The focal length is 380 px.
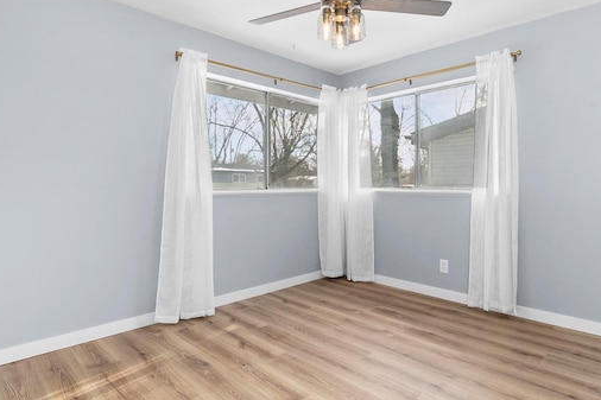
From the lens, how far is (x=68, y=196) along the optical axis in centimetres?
266

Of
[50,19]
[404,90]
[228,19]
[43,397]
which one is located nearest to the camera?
[43,397]

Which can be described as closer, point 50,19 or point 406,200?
point 50,19

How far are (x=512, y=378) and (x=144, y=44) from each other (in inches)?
133

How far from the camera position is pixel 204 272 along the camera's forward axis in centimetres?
318

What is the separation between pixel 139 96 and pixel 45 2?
2.55ft

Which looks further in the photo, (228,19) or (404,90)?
(404,90)

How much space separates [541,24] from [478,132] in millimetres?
952

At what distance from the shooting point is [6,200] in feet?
8.02

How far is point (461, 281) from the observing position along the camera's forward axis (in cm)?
341

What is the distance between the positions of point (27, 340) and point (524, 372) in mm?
3046

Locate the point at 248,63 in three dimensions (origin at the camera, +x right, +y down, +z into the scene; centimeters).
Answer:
(-49, -133, 364)

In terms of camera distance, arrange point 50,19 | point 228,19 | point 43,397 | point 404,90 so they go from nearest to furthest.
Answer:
point 43,397 → point 50,19 → point 228,19 → point 404,90

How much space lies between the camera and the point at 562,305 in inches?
110

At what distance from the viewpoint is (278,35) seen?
3.33 meters

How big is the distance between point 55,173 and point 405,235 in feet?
10.00

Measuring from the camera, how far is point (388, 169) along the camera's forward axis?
406 cm

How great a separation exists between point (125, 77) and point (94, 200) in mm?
934

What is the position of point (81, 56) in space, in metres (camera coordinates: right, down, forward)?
(-1.51, -1.00, 2.69)

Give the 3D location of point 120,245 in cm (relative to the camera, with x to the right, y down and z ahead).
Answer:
(-133, 33, 290)

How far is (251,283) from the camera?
374cm

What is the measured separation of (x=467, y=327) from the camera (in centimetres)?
282

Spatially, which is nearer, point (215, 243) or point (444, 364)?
point (444, 364)
